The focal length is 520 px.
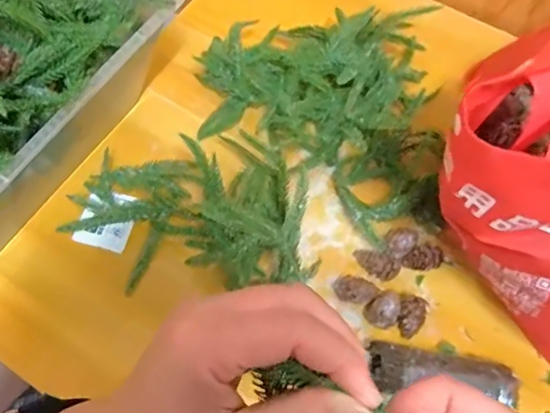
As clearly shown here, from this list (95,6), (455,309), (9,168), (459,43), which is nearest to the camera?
(9,168)

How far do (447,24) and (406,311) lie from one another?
34.4cm

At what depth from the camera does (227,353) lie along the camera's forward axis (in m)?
0.17

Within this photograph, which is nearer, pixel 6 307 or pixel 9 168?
pixel 9 168

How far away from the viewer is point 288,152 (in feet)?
1.70

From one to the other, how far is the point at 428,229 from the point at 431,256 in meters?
0.04

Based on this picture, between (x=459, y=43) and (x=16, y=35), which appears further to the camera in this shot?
(x=459, y=43)

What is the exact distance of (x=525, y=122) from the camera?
33.1 centimetres

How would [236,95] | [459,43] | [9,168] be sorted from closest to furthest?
[9,168], [236,95], [459,43]

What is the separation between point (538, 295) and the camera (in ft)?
1.33

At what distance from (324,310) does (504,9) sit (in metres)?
0.58

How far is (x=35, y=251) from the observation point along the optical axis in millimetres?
439

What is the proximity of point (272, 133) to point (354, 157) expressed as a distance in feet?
0.27

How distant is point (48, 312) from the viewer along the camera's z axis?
1.442 ft

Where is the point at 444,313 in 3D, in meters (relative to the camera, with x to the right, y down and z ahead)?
(0.145, 0.096, 0.482)

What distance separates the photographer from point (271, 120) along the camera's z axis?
0.54 metres

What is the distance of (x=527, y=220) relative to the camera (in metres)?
0.35

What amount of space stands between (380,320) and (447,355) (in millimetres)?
60

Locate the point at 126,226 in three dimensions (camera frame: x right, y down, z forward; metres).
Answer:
(-0.137, 0.018, 0.465)

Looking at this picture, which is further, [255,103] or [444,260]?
[255,103]

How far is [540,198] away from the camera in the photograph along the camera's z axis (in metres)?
0.33

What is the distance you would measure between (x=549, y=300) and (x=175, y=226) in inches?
11.44

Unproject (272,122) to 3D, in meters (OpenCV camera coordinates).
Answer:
(-0.006, -0.081, 0.533)
